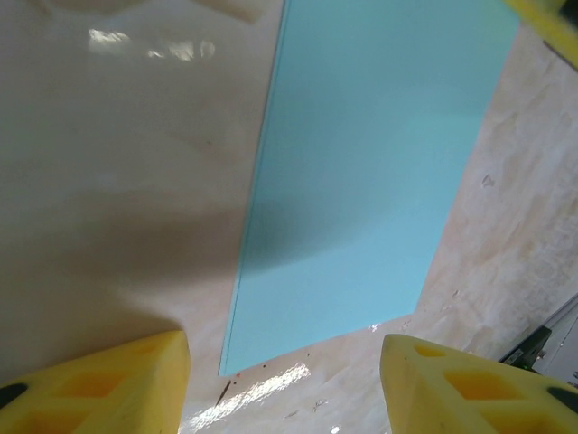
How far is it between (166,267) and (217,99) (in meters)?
0.04

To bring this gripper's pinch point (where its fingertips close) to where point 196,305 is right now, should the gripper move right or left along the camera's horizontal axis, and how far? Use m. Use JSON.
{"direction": "left", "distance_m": 0.023}

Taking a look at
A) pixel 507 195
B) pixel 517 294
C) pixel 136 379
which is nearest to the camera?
pixel 136 379

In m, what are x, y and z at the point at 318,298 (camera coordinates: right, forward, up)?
(0.012, 0.122, -0.027)

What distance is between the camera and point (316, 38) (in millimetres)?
78

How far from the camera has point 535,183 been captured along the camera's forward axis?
7.84 inches

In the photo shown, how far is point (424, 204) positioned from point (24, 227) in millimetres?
125

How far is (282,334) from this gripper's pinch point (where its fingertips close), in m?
0.03

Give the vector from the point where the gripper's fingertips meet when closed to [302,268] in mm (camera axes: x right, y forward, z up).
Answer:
(5, 16, 19)

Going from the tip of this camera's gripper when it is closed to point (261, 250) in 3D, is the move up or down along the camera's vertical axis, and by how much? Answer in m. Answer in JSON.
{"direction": "up", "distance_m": 0.026}

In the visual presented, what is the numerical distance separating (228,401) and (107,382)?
0.06 m

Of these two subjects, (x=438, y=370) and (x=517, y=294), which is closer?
(x=438, y=370)

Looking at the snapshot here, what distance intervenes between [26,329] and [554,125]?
22.9cm

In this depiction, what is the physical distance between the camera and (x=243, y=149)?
0.08 meters

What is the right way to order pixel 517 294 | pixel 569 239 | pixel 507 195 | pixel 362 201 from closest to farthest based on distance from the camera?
pixel 362 201, pixel 507 195, pixel 517 294, pixel 569 239

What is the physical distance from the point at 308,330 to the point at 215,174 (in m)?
0.07

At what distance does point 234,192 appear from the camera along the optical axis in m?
0.08

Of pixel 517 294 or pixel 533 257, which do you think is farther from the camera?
pixel 517 294

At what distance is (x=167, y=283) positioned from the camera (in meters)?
0.08

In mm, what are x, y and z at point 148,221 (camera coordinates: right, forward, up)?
(-28, 74, 0)

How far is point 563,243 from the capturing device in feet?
1.00

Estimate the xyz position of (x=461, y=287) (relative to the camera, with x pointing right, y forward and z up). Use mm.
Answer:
(101, 201, -39)

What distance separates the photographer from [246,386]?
0.390ft

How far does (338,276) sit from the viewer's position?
12.3cm

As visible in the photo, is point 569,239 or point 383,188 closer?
point 383,188

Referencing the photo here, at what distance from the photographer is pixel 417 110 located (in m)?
0.11

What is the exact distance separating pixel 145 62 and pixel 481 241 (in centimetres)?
18.6
